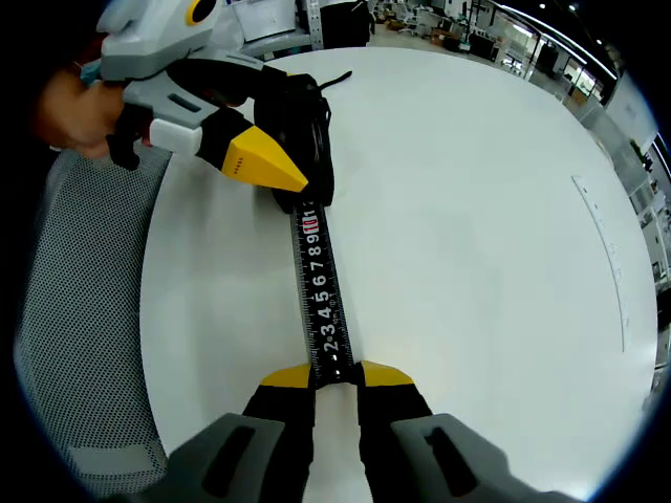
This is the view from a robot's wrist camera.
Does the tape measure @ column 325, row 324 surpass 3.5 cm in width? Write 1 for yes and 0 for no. 0
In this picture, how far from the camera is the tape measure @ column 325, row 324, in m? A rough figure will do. 0.12 m
